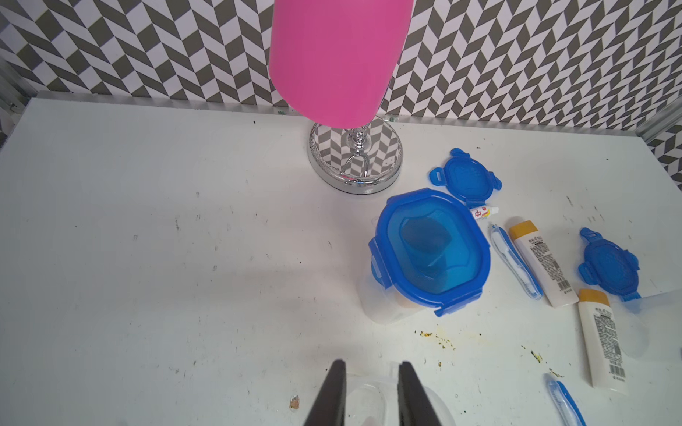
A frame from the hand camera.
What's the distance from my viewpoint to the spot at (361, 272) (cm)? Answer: 30.7
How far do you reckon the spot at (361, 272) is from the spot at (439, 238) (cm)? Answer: 14.5
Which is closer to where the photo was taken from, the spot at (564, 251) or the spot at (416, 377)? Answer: spot at (416, 377)
